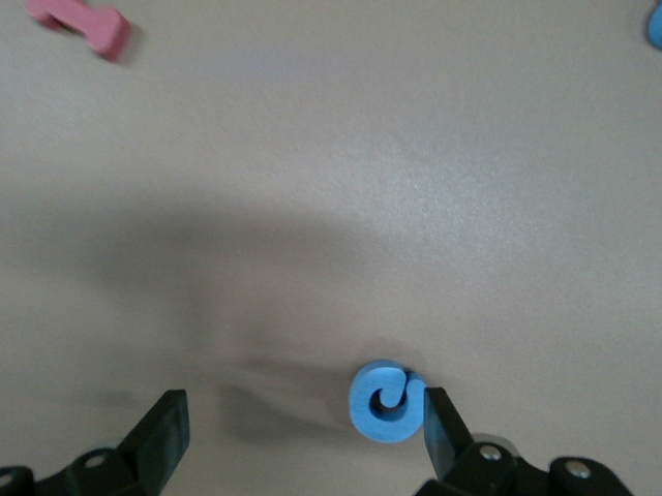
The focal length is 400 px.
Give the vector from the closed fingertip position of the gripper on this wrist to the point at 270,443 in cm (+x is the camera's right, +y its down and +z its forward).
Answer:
(-1.5, 2.1, 0.1)

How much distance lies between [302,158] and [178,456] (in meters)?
0.12

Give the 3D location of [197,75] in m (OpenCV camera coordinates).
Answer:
(-0.052, -0.067, 0.153)

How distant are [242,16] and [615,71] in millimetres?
150

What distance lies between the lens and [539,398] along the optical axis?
16.9 centimetres

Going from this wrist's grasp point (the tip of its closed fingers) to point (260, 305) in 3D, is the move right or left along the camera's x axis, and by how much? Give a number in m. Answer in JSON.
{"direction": "left", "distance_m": 0.019}

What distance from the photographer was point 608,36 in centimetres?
15.9

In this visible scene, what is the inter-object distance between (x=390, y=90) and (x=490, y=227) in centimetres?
6.8

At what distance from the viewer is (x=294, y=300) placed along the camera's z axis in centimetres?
16.1

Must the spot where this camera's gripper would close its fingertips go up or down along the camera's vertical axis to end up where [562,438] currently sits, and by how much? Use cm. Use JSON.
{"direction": "down", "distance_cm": 2.2}

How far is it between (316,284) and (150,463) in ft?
0.27

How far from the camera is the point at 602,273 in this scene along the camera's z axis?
0.17 m

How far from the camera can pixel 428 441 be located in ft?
0.47

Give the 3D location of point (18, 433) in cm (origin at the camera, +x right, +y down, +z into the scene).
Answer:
(-12.7, 7.4, 16.0)

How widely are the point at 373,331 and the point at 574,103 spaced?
123 mm

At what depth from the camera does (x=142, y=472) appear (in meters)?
0.11

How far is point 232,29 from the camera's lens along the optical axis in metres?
0.15

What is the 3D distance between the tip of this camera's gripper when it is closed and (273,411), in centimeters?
1.6

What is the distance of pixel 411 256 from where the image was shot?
162 mm

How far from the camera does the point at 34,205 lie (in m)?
0.15

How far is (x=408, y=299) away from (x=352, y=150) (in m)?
0.06

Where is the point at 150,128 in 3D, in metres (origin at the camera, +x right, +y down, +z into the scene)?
(-0.071, -0.047, 0.153)
